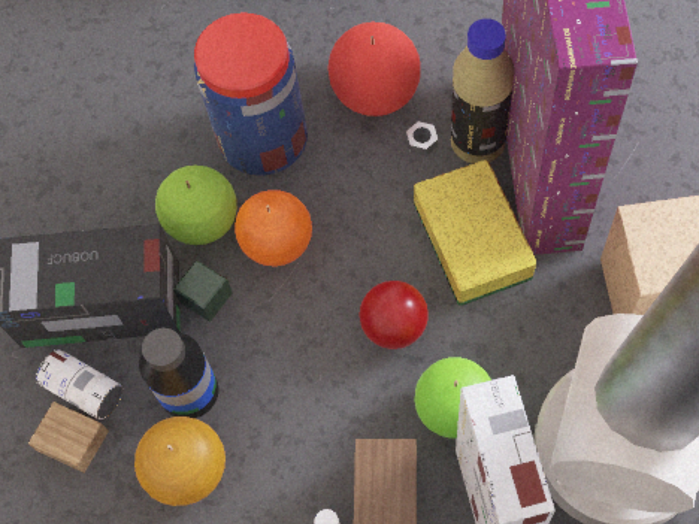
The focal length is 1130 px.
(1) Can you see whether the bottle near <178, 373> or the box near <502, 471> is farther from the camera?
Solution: bottle
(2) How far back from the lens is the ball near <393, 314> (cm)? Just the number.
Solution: 90
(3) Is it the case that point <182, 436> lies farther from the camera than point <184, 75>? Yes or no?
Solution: No.
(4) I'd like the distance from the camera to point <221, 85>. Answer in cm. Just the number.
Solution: 91
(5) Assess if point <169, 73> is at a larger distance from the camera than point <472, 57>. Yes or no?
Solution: Yes.
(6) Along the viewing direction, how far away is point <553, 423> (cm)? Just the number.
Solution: 88
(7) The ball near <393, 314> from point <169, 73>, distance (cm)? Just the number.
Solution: 35
